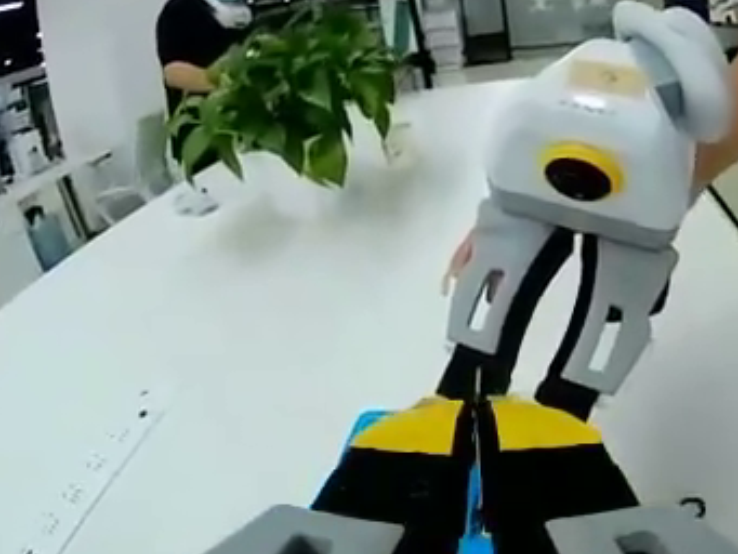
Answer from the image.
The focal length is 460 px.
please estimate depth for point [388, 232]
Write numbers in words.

sixty-three centimetres

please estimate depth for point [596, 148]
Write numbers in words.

twelve centimetres

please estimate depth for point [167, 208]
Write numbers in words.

ninety-nine centimetres

